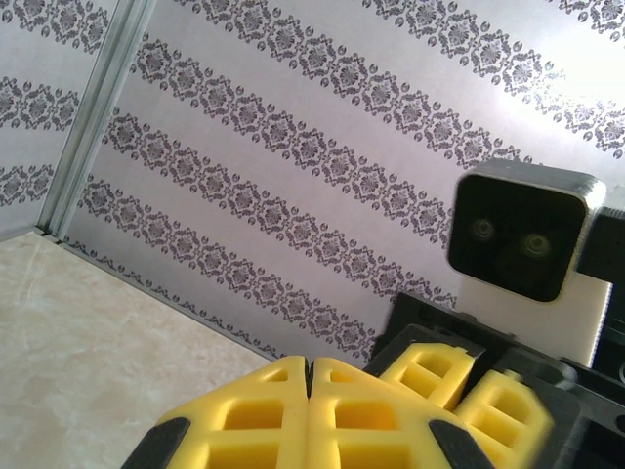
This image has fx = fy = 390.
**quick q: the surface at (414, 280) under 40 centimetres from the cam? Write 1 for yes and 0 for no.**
0

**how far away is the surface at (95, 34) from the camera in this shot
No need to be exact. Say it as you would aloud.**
fifty-nine centimetres

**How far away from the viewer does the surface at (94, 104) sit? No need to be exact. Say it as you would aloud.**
sixty-five centimetres

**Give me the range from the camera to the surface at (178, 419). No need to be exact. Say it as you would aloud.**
six centimetres

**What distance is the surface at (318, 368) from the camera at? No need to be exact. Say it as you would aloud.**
eight centimetres

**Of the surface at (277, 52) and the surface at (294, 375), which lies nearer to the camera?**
the surface at (294, 375)

